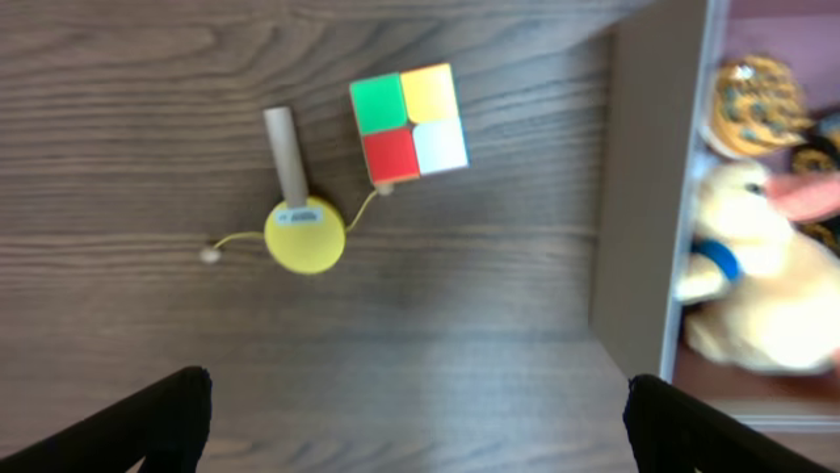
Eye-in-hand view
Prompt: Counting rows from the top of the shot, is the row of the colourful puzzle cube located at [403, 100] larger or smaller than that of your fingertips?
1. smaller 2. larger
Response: 1. smaller

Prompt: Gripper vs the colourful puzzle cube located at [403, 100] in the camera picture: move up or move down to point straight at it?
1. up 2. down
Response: 1. up

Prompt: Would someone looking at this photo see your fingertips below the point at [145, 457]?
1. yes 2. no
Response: 2. no

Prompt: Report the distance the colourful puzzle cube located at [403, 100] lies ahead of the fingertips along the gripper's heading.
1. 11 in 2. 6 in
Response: 2. 6 in

